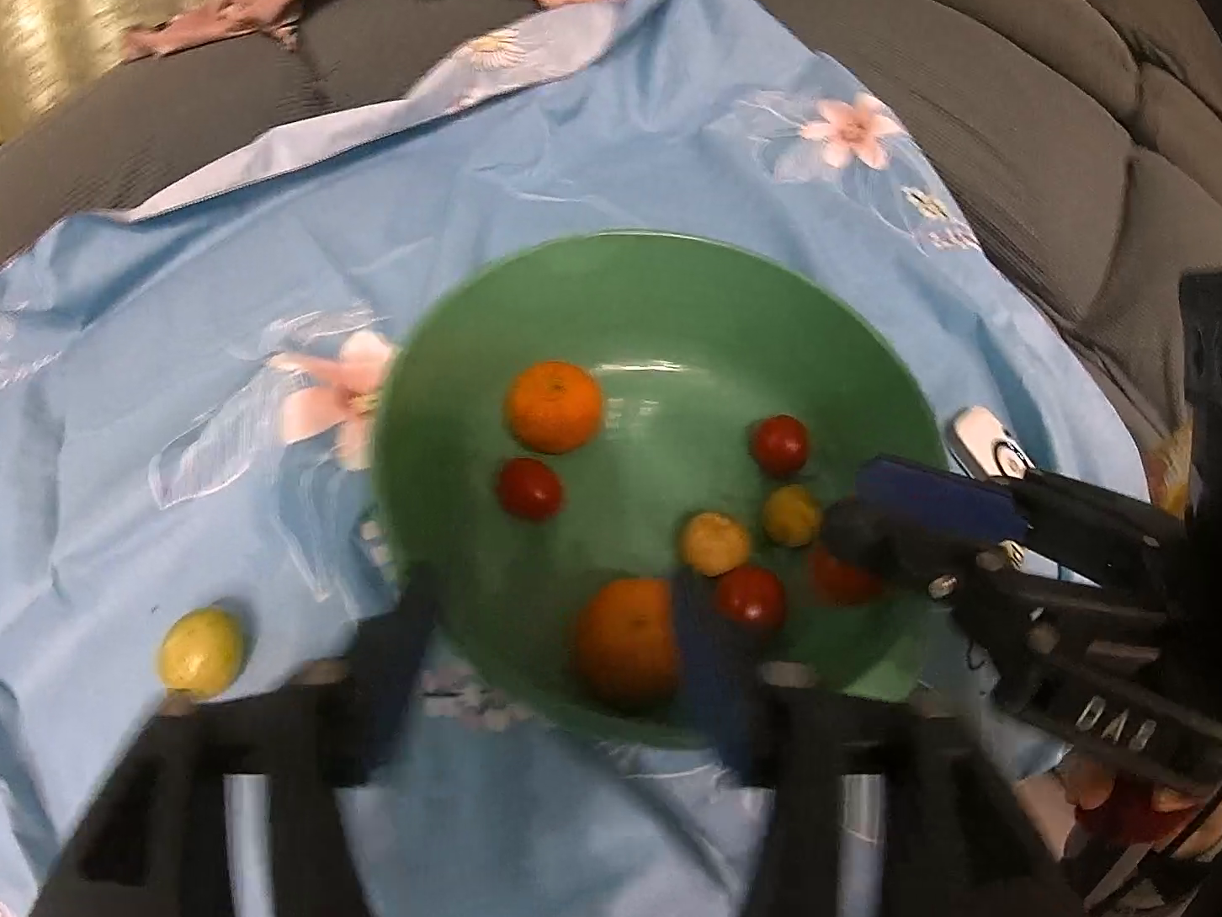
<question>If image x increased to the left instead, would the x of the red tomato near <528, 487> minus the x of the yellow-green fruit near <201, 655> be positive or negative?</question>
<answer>Negative</answer>
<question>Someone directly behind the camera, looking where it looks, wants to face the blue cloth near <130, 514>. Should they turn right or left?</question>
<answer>Left</answer>
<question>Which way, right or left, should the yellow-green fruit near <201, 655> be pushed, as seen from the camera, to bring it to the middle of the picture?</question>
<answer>Right</answer>
